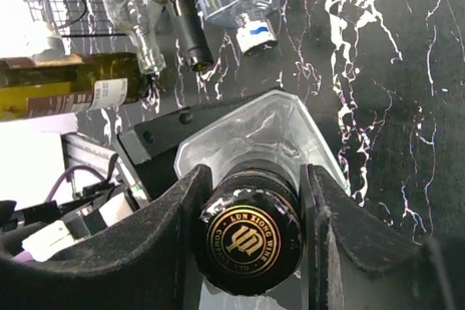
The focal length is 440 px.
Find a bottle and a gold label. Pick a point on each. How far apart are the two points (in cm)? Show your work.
Bottle: at (12, 88), depth ≈ 48.4 cm
Gold label: at (243, 238), depth ≈ 11.2 cm
Difference in the image plane ≈ 29.9 cm
Depth difference = 48.4 - 11.2 = 37.2 cm
Total distance = √(difference in the image plane² + depth difference²) = √(29.9² + 37.2²) = 47.7 cm
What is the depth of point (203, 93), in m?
0.54
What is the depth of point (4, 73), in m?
0.48
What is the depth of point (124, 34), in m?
0.53
